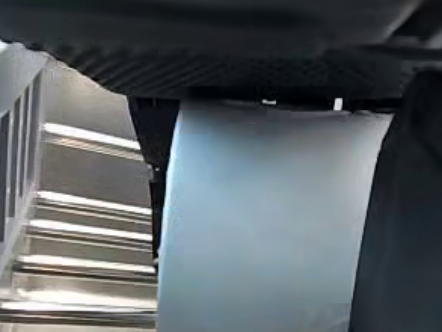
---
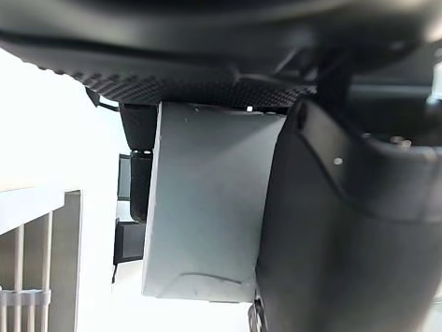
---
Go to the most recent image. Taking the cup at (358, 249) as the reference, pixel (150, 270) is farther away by 3.6 cm.
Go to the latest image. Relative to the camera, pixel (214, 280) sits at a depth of 7.9 cm.
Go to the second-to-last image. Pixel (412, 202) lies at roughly 5.1 cm from the camera.
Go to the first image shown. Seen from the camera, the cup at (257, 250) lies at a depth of 7.4 cm.
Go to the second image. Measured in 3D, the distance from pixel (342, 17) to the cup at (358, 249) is 3.5 cm.
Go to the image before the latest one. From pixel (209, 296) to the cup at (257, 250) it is 1.1 cm.
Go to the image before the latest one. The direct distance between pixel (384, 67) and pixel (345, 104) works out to 2.2 cm.
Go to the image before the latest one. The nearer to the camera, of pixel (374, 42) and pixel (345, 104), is pixel (374, 42).
